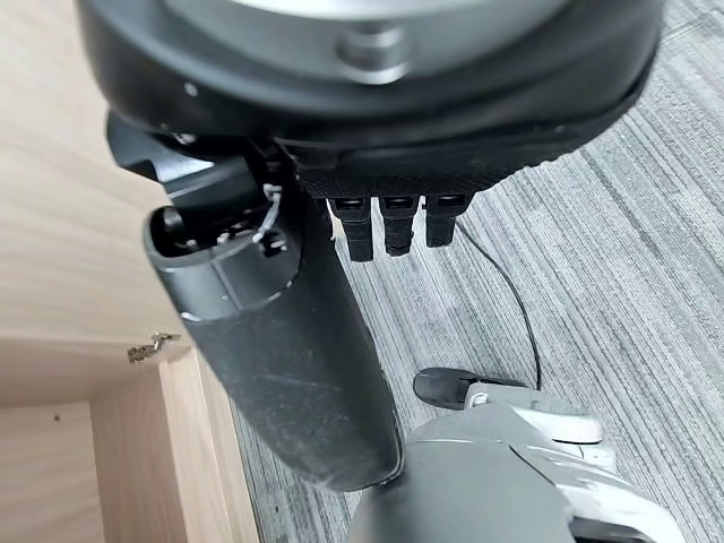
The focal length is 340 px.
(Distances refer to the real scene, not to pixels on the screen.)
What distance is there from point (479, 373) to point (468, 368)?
0.059 feet

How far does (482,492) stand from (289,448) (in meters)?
0.089

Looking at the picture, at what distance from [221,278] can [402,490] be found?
12.6cm

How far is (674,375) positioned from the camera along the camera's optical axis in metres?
0.473

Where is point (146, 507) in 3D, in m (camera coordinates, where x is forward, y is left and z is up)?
(0.618, 0.388, -0.405)

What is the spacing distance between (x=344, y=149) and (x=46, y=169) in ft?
1.276

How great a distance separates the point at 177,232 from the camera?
2.63 inches

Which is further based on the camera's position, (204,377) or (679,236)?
(204,377)

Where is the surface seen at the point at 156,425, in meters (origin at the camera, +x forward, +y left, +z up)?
(0.653, 0.389, -0.272)

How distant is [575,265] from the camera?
1.797 ft

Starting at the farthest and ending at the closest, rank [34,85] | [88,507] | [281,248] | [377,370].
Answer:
1. [88,507]
2. [34,85]
3. [377,370]
4. [281,248]

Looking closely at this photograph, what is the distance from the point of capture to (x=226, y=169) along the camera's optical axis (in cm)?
6.0

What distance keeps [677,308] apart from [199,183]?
0.646 m

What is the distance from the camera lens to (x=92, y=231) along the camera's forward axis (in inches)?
15.11

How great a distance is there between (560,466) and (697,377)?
0.480 m

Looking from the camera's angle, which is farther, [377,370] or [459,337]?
[459,337]

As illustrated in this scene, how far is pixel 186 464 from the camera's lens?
2.027 feet

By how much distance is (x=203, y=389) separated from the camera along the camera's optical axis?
648 millimetres

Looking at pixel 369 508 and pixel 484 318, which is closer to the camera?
pixel 369 508

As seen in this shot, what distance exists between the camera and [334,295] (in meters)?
0.078

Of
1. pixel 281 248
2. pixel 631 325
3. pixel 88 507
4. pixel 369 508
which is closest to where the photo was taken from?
pixel 281 248

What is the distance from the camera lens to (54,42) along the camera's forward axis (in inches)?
9.66

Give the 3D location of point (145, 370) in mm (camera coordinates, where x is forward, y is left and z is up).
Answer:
(684, 430, -174)
